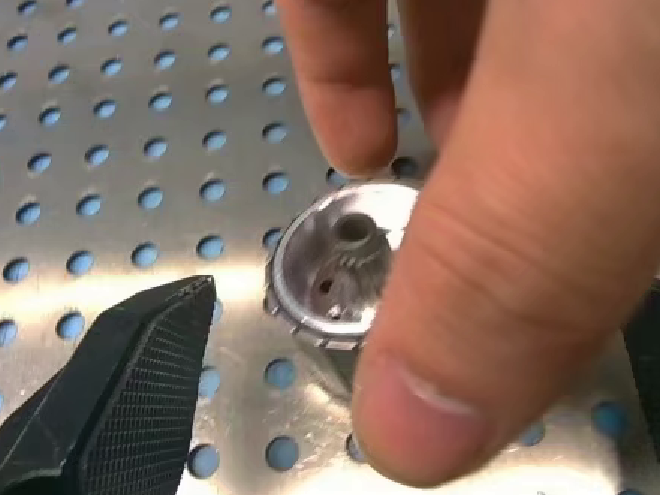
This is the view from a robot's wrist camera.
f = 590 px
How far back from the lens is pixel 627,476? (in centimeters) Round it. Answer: 11 cm.
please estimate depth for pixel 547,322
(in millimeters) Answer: 51 mm.
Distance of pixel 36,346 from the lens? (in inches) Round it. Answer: 6 in.
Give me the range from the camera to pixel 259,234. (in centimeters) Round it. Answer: 15 cm.
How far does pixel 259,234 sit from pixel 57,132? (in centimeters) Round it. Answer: 7 cm.
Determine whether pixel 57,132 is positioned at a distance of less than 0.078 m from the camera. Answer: No.
